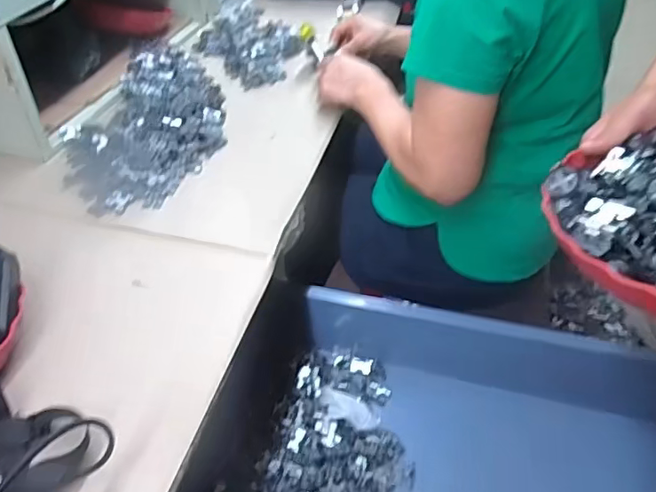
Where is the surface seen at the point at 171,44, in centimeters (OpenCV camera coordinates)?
(-32.8, -42.3, 108.1)

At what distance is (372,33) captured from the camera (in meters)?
1.013

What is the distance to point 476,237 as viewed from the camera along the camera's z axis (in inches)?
30.05

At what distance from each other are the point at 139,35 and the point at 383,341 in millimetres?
802

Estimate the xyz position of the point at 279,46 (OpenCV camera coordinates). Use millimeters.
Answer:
(-100, -411, 1085)

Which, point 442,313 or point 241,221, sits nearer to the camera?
point 241,221

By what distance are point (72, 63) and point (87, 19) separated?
0.097 metres

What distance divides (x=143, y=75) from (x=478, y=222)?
2.156 feet

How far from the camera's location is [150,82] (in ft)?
3.137

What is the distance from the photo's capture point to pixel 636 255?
0.434 m

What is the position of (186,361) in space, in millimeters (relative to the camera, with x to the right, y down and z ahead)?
(-148, 120, 564)

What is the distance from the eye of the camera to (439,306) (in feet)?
2.801

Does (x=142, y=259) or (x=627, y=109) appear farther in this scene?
(x=142, y=259)

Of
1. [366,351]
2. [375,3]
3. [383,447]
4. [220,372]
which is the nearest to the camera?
[220,372]

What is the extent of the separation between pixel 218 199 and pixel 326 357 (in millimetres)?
299

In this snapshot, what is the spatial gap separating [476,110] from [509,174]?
0.119 metres

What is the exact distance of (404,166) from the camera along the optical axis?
706 millimetres

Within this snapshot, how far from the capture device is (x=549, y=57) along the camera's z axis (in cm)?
62.5

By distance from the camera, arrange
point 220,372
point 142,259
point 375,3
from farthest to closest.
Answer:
point 375,3 > point 142,259 > point 220,372

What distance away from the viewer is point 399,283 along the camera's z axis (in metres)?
0.853

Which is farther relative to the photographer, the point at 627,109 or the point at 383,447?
the point at 383,447

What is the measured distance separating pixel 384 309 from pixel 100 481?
0.466 m

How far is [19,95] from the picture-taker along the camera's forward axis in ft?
2.436
